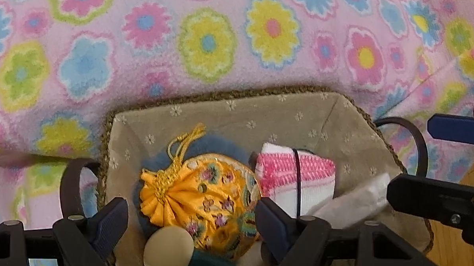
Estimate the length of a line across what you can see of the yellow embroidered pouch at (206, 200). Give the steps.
Real span ≈ 8.2 cm
Edges: (169, 166), (252, 244)
Apparent span = √((252 − 169)² + (244 − 166)²) = 114 px
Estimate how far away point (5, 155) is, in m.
0.221
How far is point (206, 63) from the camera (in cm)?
23.3
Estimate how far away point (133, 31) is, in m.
0.224
